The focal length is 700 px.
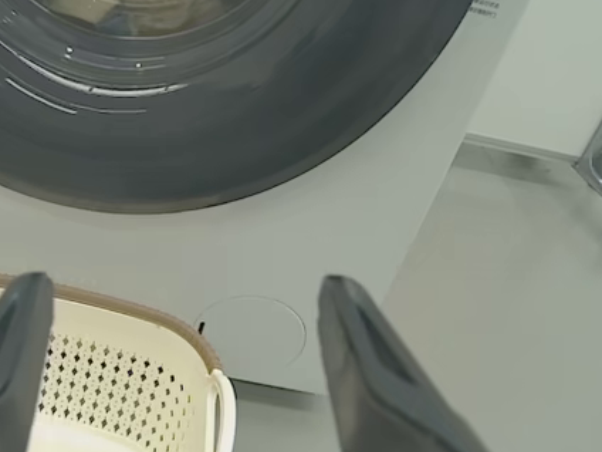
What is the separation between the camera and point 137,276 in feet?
2.097

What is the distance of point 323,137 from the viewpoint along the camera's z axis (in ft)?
1.743

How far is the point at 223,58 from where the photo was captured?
0.542m

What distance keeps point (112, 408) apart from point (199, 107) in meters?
0.303

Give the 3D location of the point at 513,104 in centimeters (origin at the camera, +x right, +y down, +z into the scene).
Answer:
(39.2, -22.8, 137.9)

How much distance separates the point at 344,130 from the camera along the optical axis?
530mm

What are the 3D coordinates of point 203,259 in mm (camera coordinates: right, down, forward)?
(-91, 32, 634)

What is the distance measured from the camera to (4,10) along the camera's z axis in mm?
514

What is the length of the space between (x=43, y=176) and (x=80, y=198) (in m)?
0.034

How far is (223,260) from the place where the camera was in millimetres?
638

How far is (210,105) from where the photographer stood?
0.530 metres

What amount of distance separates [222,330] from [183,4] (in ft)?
1.029

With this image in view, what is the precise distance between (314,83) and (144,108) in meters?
0.132

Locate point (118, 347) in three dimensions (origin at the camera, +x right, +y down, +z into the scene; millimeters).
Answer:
(-166, 112, 607)

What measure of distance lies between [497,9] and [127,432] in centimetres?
48.3

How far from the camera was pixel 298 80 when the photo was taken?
519 millimetres

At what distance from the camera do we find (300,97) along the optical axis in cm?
52.1
